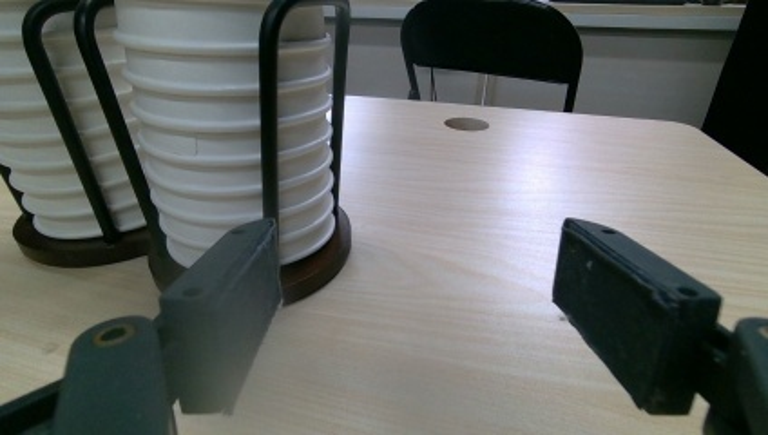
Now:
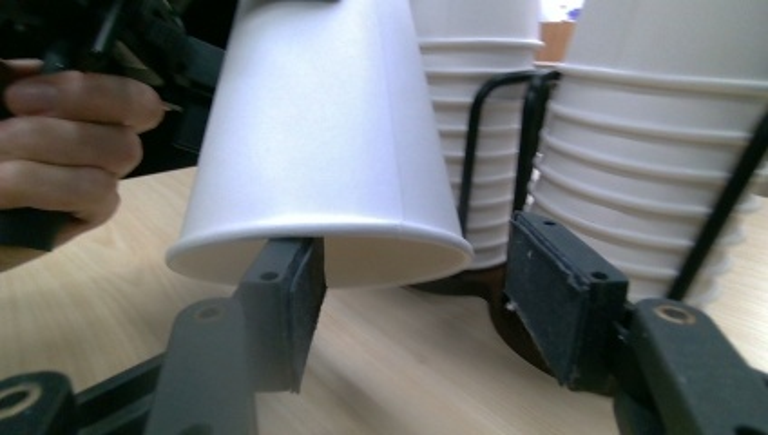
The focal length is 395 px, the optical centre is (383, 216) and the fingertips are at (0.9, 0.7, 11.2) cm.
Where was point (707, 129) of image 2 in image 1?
[227, 42]
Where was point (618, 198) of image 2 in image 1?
[189, 125]
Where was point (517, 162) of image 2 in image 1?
[99, 103]
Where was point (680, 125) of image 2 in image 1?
[208, 41]
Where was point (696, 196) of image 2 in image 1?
[246, 110]
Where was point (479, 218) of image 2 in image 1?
[106, 175]
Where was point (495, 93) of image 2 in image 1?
[48, 23]
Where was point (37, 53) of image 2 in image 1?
out of view
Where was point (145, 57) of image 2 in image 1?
out of view
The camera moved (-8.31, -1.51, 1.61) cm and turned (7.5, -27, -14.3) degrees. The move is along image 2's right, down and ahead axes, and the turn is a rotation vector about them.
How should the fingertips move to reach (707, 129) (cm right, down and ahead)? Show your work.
Match in image 1: (227, 42)
Lens distortion: small
With the camera's turn undone = (227, 42) rotated by (-7.5, 27, 14.3) degrees = (459, 99)
Shift in x = 459 - 707 = -248 px
Pixels from centre = 459 - 383 = 76 px
Depth = (focal length * move right - pixels from centre * move ahead) / shift = (395 * (-8.31) - 76 * 1.61) / (-248) = (-3282.45 - 122.36) / (-248) = -3404.81 / (-248) = 13.7 cm
Right of the camera ~ 11.4 cm
Down from the camera ~ -3.1 cm
Offset = (right, down, depth) - fingertips = (11.4, -3.1, 13.7) - (0.9, 0.7, 11.2) = (10.5, -3.8, 2.5) cm
Would closing now pinch that exact spot? no
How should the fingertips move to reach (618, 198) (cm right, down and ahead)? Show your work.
Match in image 1: (189, 125)
Lens distortion: small
With the camera's turn undone = (189, 125) rotated by (-7.5, 27, 14.3) degrees = (408, 166)
Shift in x = 408 - 618 = -210 px
Pixels from centre = 408 - 383 = 25 px
Depth = (focal length * move right - pixels from centre * move ahead) / shift = (395 * (-8.31) - 25 * 1.61) / (-210) = (-3282.45 - 40.25) / (-210) = -3322.7 / (-210) = 15.8 cm
Right of the camera = (x - centre x) * depth / focal length = (618 - 383) * 15.8 / 395 = 9.4 cm
Down from the camera = (y - centre y) * depth / focal length = (198 - 216) * 15.8 / 395 = -0.7 cm
Offset = (right, down, depth) - fingertips = (9.4, -0.7, 15.8) - (0.9, 0.7, 11.2) = (8.5, -1.4, 4.6) cm
Would closing now pinch that exact spot? no
